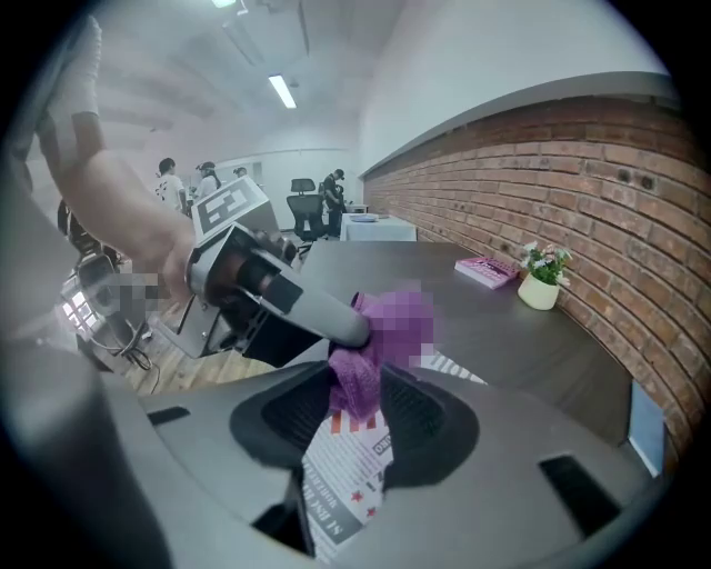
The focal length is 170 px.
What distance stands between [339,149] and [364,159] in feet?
3.93

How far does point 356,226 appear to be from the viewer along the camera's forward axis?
1.28m

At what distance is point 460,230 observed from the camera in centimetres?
83.6

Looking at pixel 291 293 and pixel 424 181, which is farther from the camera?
pixel 424 181

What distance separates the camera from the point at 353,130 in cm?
317.0

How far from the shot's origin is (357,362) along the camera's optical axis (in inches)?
4.70

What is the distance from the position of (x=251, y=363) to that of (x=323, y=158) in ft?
13.88

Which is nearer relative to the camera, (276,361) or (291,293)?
(291,293)

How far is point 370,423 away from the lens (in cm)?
13.6

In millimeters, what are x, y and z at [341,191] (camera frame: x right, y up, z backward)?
(-233, 1592, -2825)

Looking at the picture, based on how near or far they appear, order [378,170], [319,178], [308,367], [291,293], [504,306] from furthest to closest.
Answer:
[319,178] → [378,170] → [504,306] → [291,293] → [308,367]

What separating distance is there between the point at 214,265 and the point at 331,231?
2882mm

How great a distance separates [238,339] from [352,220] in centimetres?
136.7

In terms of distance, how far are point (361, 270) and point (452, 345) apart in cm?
33.9

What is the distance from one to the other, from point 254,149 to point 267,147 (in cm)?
33.5

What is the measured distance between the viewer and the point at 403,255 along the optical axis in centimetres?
66.3

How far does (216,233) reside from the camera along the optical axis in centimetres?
11.2

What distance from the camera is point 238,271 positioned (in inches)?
4.73

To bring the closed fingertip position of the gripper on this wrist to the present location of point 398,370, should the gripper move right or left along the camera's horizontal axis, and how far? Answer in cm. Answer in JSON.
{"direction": "right", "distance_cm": 2.6}

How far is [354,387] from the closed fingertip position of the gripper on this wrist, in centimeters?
2.7

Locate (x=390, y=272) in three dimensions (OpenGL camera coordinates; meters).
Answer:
(0.112, 0.022, -0.514)

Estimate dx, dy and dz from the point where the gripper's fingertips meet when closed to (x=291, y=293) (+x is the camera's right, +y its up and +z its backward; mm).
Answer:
(-39, 43, -12)

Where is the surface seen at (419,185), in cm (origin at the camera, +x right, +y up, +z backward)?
(54.1, 79.2, -124.3)

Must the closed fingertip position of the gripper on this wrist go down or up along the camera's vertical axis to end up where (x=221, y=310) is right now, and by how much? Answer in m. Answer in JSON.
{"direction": "up", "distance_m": 0.027}

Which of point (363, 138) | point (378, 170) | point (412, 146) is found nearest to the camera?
point (412, 146)

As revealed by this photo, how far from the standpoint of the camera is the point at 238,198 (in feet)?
0.41
